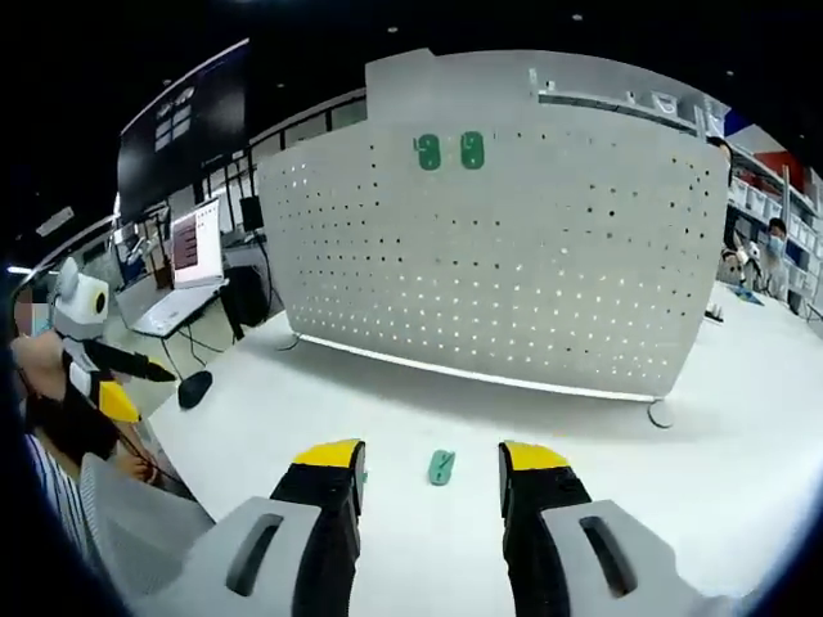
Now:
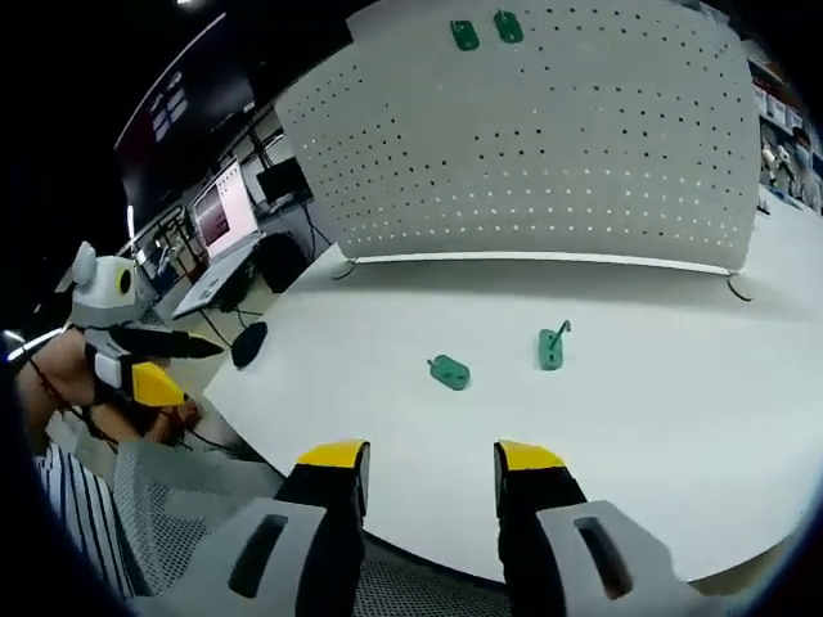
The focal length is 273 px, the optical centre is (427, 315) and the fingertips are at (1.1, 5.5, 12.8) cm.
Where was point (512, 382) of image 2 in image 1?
[413, 490]
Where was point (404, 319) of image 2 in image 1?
[328, 411]
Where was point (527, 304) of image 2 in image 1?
[444, 422]
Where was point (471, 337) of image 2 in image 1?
[387, 443]
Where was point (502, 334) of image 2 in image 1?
[406, 446]
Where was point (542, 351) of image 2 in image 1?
[432, 469]
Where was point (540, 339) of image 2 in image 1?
[433, 458]
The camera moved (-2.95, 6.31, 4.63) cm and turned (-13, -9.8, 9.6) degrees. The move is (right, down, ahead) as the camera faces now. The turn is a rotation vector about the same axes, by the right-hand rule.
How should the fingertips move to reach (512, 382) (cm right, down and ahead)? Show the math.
Same point in image 1: (413, 490)
Lens distortion: too large to triangulate
Estimated depth ~ 23.5 cm
Right of the camera ~ 7.7 cm
Down from the camera ~ 6.1 cm
Offset = (right, down, depth) - fingertips = (7.7, 6.1, 23.5) - (1.1, 5.5, 12.8) = (6.6, 0.6, 10.7) cm
Would the fingertips close on that exact spot? no
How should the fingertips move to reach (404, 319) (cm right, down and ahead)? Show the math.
Same point in image 1: (328, 411)
Lens distortion: too large to triangulate
Estimated depth ~ 35.0 cm
Right of the camera = (x - centre x) * depth / focal length = (404 - 427) * 35.0 / 273 = -2.9 cm
Down from the camera = (y - centre y) * depth / focal length = (319 - 315) * 35.0 / 273 = 0.5 cm
Offset = (right, down, depth) - fingertips = (-2.9, 0.5, 35.0) - (1.1, 5.5, 12.8) = (-4.0, -5.0, 22.2) cm
Would the fingertips close on that exact spot? no
